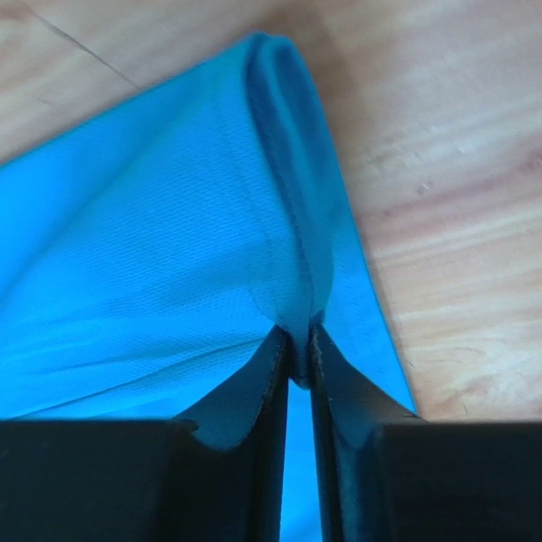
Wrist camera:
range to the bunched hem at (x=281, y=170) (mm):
157
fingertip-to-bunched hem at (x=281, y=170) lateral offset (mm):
7 left
